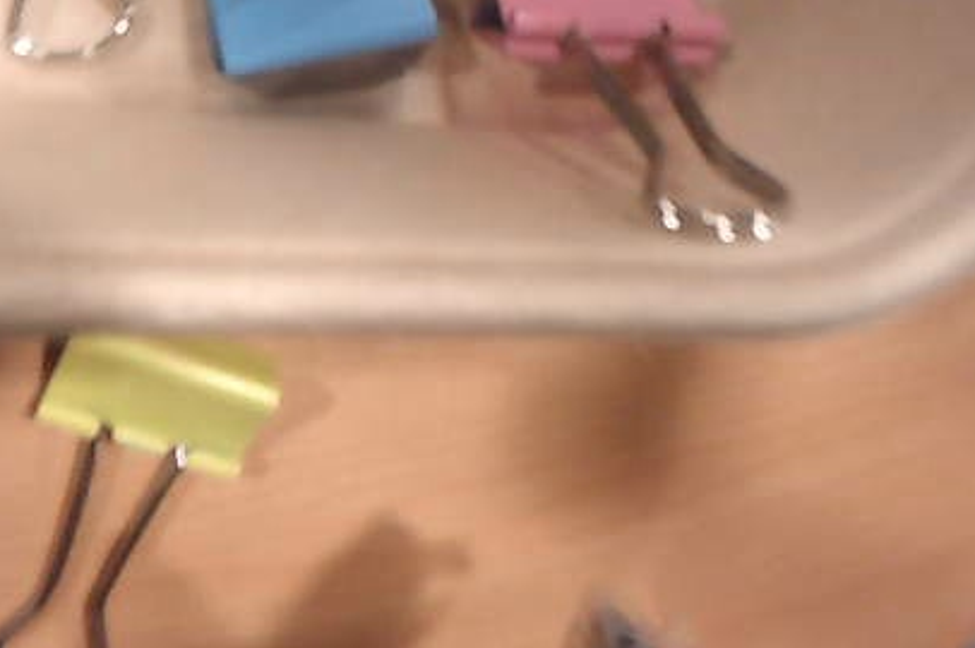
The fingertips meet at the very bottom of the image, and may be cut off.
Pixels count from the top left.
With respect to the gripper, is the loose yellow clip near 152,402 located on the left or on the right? Left.
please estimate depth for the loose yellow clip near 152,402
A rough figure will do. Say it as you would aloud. Five inches.
